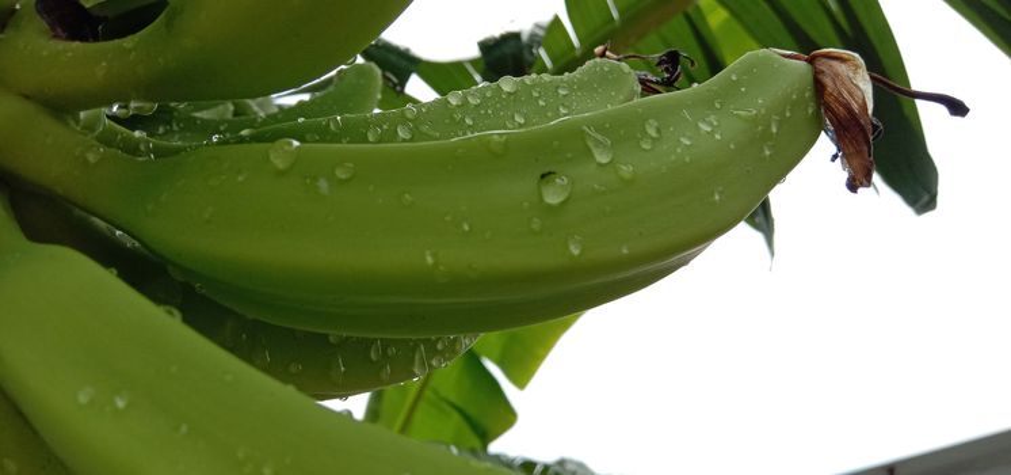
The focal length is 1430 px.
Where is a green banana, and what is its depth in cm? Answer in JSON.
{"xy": [241, 331], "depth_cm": 33.0}
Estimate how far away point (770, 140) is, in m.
0.31
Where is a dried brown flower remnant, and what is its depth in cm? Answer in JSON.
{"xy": [857, 107], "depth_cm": 32.7}
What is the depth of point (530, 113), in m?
0.35
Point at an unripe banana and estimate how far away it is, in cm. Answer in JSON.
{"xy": [386, 125], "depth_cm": 33.0}
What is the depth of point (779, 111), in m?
0.32
